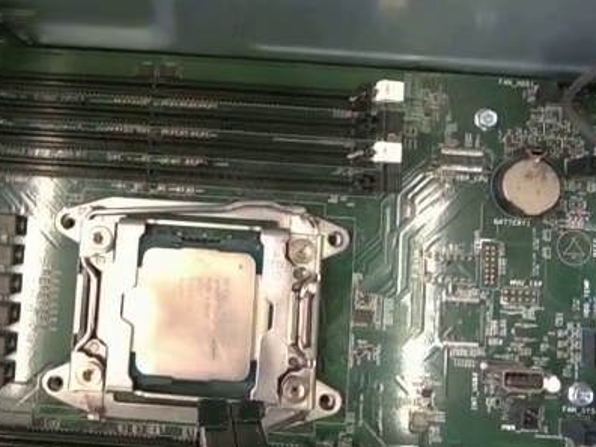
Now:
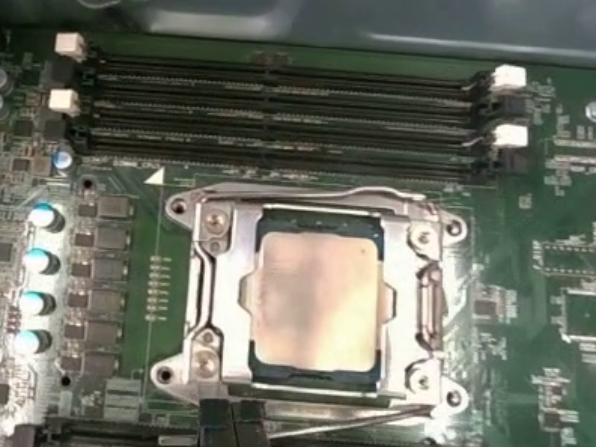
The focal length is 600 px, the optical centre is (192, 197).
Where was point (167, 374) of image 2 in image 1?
[58, 381]
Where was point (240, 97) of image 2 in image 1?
[127, 111]
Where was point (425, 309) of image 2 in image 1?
[300, 320]
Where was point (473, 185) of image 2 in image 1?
[357, 196]
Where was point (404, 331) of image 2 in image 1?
[279, 342]
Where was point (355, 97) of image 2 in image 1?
[243, 108]
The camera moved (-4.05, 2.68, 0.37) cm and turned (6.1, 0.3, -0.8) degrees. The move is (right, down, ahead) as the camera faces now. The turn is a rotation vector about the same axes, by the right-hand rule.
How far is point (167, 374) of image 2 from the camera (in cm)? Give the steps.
Same point in image 1: (58, 381)
Lens distortion: small
With the camera's turn undone = (58, 381) rotated by (-6.1, -0.3, 0.8) degrees = (46, 452)
Shift in x = 46 - 167 = -121 px
Pixels from centre = 46 - 192 = -146 px
Depth = (focal length × move right - pixels from centre × move ahead) / shift = (600 × (-4.05) - (-146) × 0.37) / (-121) = (-2430 - (-54.02)) / (-121) = -2375.98 / (-121) = 19.6 cm
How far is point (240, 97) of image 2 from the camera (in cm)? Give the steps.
Same point in image 1: (127, 111)
Lens distortion: small
With the camera's turn undone = (127, 111) rotated by (-6.1, -0.3, 0.8) degrees = (125, 175)
Shift in x = 125 - 240 = -115 px
Pixels from centre = 125 - 192 = -67 px
Depth = (focal length × move right - pixels from centre × move ahead) / shift = (600 × (-4.05) - (-67) × 0.37) / (-115) = (-2430 - (-24.79)) / (-115) = -2405.21 / (-115) = 20.9 cm
